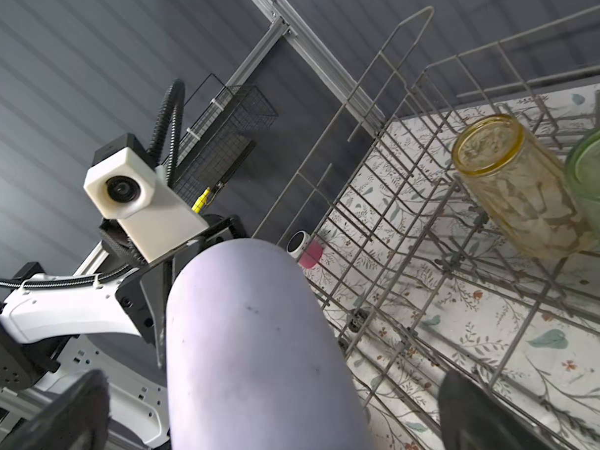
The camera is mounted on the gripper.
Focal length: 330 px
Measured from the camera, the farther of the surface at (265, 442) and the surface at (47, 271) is the surface at (47, 271).
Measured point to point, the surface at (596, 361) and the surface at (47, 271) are 89.3 cm apart.
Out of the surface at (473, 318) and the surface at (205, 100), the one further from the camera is the surface at (205, 100).
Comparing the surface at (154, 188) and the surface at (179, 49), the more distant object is the surface at (179, 49).
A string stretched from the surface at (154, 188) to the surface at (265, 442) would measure 16.1 cm.
